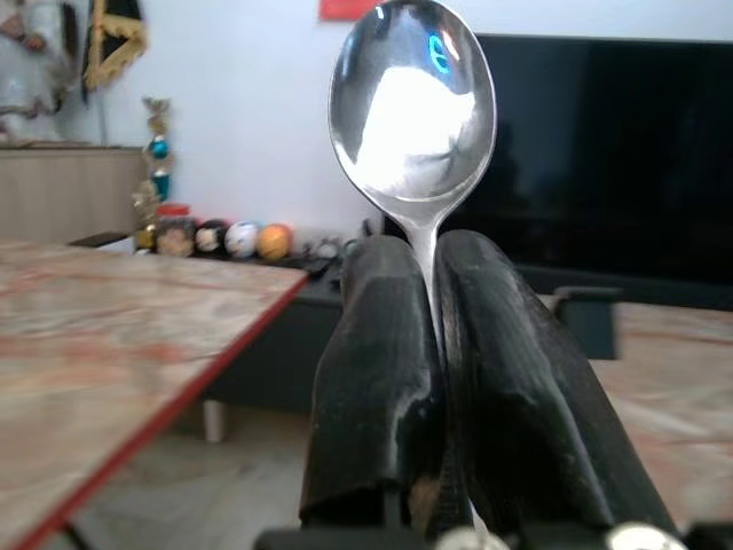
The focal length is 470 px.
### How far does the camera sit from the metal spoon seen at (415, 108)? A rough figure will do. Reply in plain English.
11 centimeters from the camera.

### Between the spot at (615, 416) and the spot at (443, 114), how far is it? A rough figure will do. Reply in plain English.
Roughly 8 centimeters.

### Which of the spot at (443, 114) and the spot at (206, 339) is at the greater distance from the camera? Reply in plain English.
Looks like the spot at (206, 339).

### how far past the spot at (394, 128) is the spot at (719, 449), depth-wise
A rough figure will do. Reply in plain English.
That's about 26 centimeters.

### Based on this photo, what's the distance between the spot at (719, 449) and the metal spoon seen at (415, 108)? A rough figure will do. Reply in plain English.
I get 42 centimeters.

